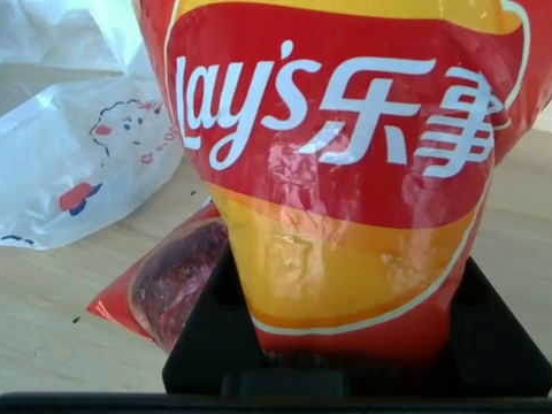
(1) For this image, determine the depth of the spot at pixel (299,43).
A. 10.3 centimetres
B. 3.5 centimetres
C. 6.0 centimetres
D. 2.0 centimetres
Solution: C. 6.0 centimetres
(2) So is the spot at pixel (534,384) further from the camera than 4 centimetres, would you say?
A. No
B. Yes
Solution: B. Yes
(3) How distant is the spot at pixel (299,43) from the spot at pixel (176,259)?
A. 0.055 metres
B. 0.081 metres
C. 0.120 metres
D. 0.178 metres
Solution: B. 0.081 metres
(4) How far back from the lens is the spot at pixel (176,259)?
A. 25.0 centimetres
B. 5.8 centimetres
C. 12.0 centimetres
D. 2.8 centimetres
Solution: C. 12.0 centimetres
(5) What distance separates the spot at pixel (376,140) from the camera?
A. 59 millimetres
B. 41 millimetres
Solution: A. 59 millimetres
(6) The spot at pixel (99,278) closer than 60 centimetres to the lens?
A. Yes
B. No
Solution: A. Yes
